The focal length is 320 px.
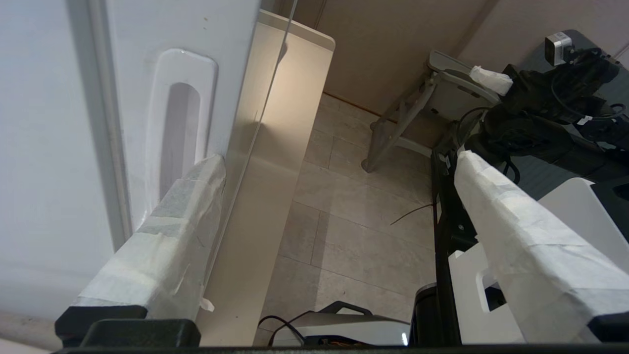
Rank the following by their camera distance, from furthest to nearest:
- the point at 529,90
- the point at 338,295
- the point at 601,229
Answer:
the point at 338,295, the point at 529,90, the point at 601,229

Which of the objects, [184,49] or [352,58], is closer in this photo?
[184,49]

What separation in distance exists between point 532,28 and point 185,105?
1.93 metres

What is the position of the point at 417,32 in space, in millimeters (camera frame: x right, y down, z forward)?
(537, -758, 1690)

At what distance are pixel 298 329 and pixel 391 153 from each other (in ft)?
4.28

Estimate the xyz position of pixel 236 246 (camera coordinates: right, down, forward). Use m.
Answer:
(-0.103, 0.090, 0.419)

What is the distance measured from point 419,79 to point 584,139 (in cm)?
120.6

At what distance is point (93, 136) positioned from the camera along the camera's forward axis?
13.7cm

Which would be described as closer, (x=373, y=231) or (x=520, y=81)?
(x=520, y=81)

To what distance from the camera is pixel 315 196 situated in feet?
5.11

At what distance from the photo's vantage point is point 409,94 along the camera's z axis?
69.86 inches

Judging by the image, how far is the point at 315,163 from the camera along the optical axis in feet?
5.56

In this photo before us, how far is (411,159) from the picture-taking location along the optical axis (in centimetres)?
206.5

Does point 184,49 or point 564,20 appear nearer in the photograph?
point 184,49

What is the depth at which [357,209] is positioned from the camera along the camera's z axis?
63.71 inches

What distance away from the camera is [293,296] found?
1.21 m

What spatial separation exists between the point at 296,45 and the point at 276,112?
31.9 cm

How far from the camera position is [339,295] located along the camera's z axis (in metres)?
1.29

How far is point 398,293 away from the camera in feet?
4.62

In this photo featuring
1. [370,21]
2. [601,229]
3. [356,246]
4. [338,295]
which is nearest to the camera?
[601,229]

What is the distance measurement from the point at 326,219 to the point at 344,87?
36.12 inches

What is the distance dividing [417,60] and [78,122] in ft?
6.22

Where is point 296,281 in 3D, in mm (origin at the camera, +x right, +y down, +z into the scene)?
(-73, 408, 1248)
